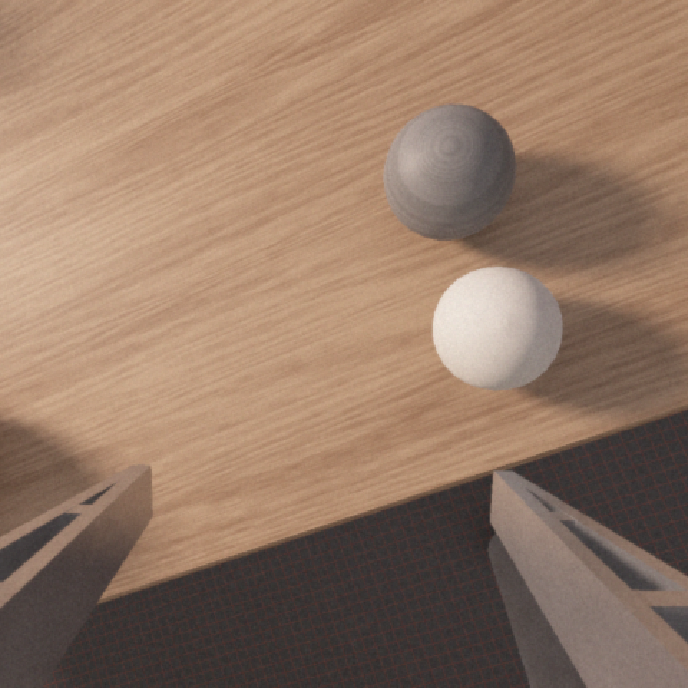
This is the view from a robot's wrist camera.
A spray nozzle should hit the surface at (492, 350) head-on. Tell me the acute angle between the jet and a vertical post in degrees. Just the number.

25

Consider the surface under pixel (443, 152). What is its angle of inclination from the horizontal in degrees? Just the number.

8

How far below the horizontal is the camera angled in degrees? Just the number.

79

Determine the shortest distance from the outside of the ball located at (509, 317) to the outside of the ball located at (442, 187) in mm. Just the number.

12

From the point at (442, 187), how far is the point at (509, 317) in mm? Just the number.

43

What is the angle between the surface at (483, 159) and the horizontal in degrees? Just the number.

29

